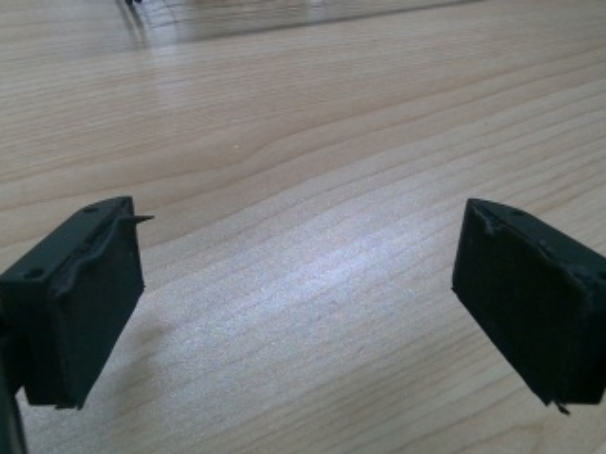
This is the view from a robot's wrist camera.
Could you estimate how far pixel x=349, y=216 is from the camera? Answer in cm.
15.5 cm.

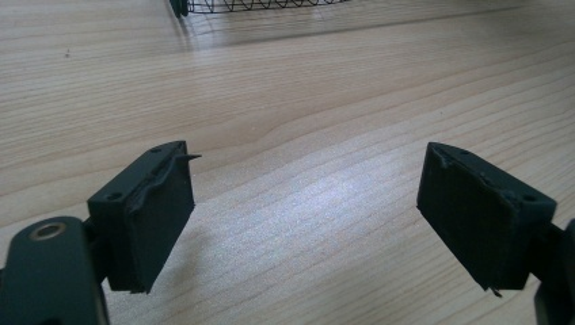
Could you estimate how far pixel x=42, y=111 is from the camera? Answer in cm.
14.0 cm.

